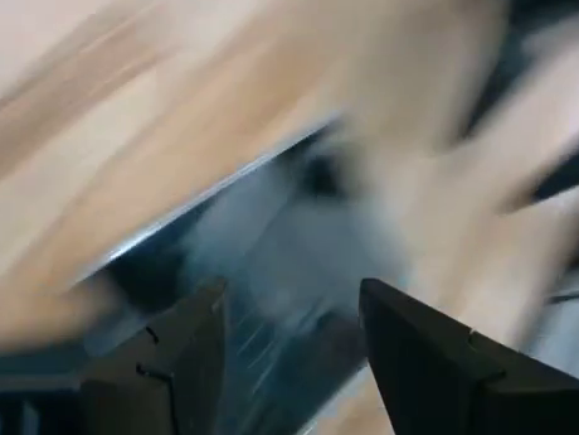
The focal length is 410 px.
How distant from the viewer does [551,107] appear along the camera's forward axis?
0.327 metres

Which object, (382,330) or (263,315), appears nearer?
(382,330)

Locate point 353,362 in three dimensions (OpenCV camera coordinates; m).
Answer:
(0.039, 0.089, 0.252)

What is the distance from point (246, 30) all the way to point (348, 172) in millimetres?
96

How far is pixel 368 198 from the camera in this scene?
0.255 metres

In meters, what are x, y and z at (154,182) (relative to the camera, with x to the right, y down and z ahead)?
(-0.061, -0.016, 0.181)

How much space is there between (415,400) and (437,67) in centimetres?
25.8

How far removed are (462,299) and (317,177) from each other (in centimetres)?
15.6

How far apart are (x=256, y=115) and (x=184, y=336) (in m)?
0.158

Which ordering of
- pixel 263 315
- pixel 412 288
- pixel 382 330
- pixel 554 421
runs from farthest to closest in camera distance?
pixel 412 288, pixel 263 315, pixel 382 330, pixel 554 421

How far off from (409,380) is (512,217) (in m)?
0.274

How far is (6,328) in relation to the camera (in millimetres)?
149

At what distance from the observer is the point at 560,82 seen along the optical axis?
1.086 feet

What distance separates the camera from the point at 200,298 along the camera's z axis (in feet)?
0.291

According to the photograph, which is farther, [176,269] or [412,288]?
[412,288]

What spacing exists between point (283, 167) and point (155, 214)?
2.90 inches

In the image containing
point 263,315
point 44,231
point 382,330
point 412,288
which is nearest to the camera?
point 382,330

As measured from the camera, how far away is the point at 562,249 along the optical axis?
335 mm

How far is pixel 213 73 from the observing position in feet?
0.643

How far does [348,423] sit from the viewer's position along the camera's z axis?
0.252m

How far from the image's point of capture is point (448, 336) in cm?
7.4

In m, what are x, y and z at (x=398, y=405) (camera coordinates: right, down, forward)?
(0.022, 0.039, 0.085)
